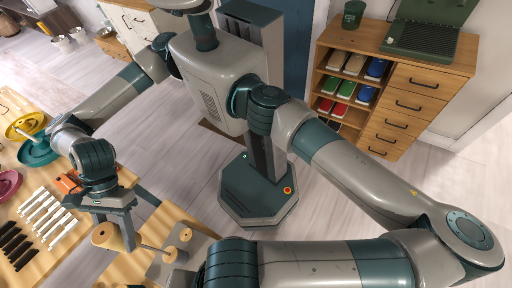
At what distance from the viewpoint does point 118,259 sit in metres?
0.974

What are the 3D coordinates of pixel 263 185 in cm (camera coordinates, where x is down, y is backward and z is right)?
(28.0, -141.6, 5.1)

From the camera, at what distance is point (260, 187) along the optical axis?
1410 millimetres

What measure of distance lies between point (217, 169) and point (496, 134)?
7.665ft

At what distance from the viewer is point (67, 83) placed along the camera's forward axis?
281.2 cm

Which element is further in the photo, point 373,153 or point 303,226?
point 373,153

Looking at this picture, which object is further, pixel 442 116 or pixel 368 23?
pixel 442 116

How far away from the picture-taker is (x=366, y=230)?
1.430 meters

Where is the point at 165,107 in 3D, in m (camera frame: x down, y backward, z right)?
(-0.407, -2.345, -1.010)

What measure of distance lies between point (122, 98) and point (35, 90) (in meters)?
3.287

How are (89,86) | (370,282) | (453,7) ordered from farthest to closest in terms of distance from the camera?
(89,86) → (453,7) → (370,282)

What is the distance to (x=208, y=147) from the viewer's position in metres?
1.968

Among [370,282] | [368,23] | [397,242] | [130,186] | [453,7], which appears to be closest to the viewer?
[370,282]

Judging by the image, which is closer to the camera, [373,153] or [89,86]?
[373,153]

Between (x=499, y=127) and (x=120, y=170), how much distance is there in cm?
279.2

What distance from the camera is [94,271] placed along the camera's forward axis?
1465mm

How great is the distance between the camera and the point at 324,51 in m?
1.418

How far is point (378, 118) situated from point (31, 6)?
4.711 meters

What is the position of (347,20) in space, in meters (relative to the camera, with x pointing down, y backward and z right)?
(-0.700, -1.192, 0.519)

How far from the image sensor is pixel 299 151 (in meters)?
0.465

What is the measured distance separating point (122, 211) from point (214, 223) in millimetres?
1158

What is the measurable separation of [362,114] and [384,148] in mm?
302

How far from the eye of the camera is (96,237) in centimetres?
50.5
